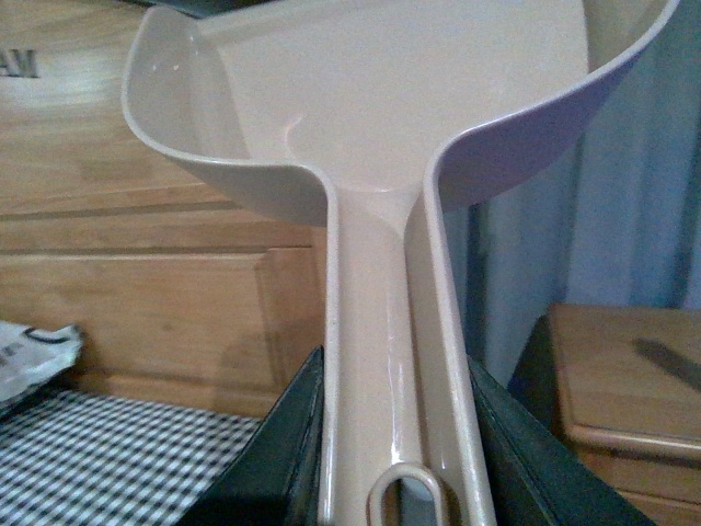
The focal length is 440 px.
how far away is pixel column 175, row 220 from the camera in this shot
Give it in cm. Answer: Pixel column 175, row 220 sits about 59.6 cm away.
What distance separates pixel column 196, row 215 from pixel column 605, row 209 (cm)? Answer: Around 65.7 cm, point to point.
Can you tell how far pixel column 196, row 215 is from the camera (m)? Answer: About 0.583 m from the camera.
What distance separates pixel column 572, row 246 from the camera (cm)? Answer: Roughly 77.1 cm.
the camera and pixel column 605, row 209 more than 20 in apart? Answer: Yes
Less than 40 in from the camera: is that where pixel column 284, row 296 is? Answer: Yes
